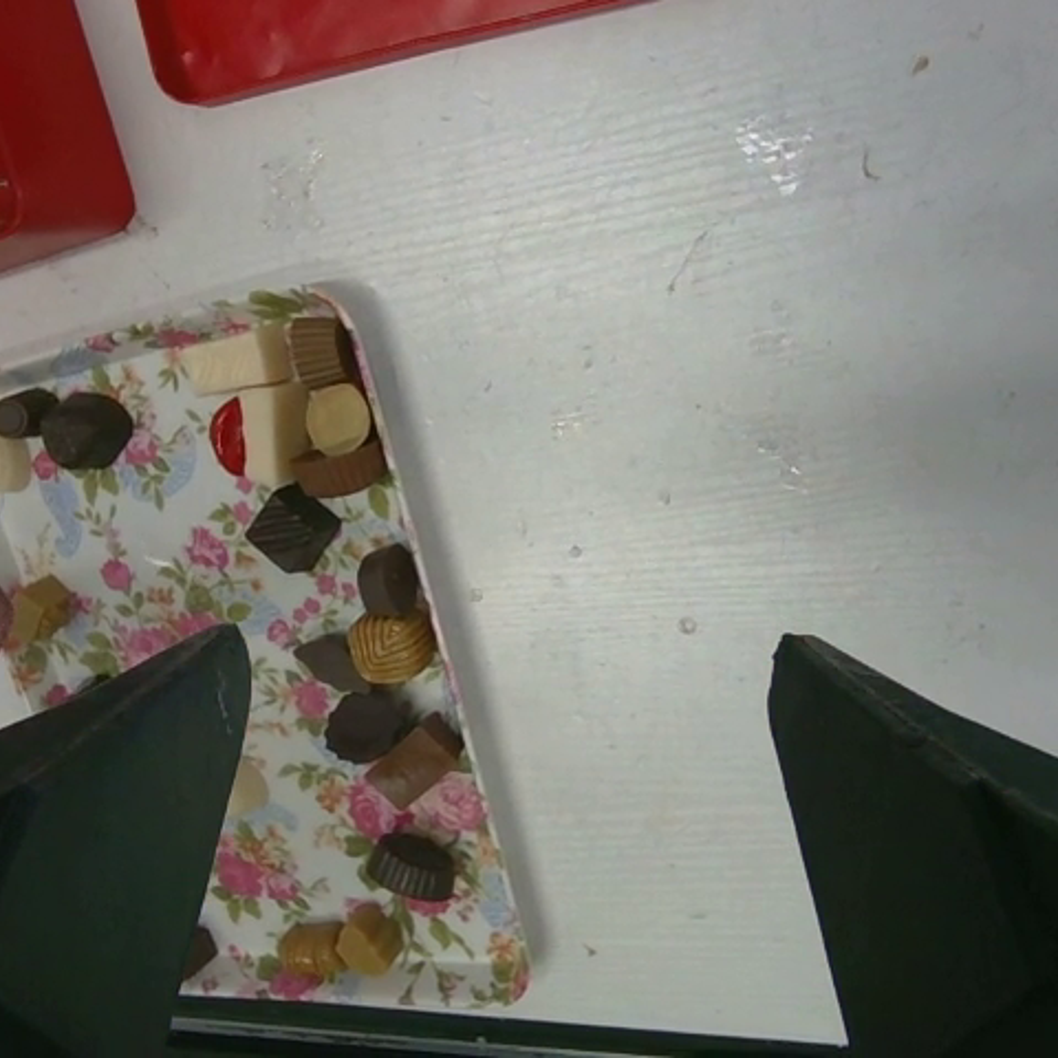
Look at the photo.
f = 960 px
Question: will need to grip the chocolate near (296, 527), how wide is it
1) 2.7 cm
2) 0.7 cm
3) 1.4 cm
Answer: 1

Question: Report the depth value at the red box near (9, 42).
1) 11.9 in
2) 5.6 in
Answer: 1

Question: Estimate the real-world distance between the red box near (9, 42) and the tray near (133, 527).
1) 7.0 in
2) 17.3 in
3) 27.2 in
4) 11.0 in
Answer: 1

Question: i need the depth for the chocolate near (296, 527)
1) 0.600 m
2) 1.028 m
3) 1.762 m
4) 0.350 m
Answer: 4

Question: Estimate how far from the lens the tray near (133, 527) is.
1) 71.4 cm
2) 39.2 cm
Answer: 2

